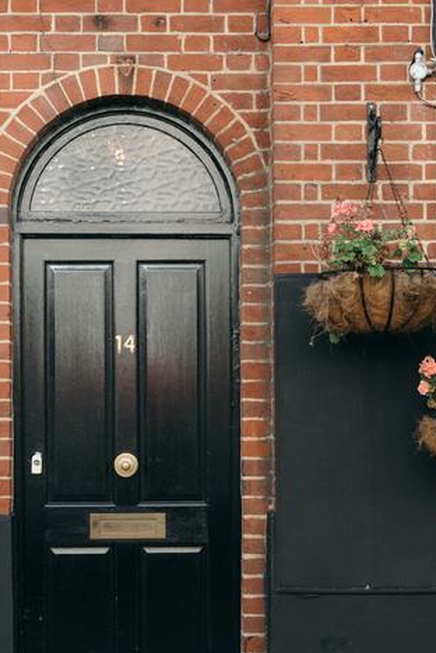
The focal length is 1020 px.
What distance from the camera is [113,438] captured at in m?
4.91

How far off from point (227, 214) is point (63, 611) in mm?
2094

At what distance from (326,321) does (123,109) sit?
1499 mm

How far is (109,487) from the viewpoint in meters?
4.90

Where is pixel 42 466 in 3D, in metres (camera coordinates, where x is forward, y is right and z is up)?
(4.89, -0.85, -0.68)

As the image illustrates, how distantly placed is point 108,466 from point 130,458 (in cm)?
12

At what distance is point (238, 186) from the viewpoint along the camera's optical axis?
16.2 feet

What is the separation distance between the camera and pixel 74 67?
4.89 meters

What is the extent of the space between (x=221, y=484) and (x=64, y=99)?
78.8 inches

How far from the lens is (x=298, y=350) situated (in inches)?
186

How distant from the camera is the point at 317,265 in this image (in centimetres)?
474

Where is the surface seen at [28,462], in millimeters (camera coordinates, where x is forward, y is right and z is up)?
(4880, -918, -661)

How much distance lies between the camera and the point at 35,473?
4.88 meters

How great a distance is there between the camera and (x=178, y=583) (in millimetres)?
4904

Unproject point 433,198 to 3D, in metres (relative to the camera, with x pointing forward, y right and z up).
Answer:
(4.80, 1.00, 0.59)

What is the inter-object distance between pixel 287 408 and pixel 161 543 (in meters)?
0.92

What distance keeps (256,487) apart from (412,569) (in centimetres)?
81

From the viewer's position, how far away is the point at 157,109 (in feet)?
16.4
